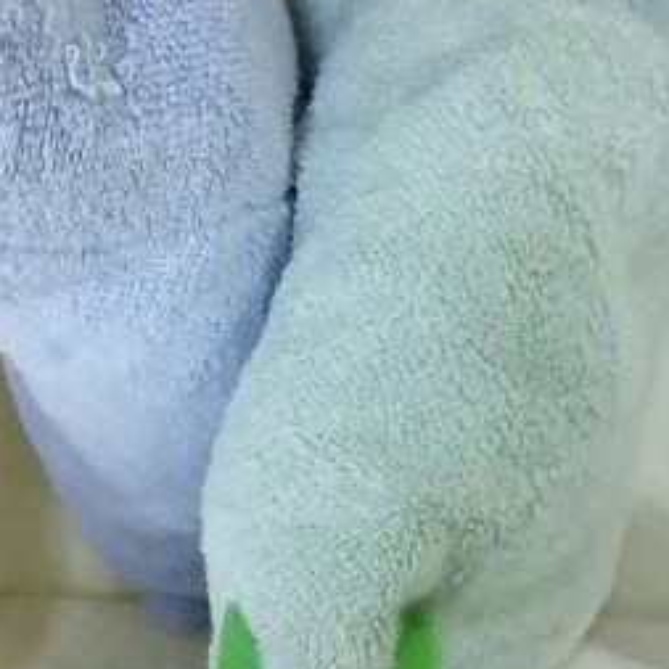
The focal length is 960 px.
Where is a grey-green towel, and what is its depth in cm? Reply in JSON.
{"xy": [482, 363], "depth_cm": 13.6}
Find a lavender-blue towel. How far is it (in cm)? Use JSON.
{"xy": [48, 122], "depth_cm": 13.4}
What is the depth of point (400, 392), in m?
0.134
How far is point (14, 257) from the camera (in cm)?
14.8
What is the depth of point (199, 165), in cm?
15.3
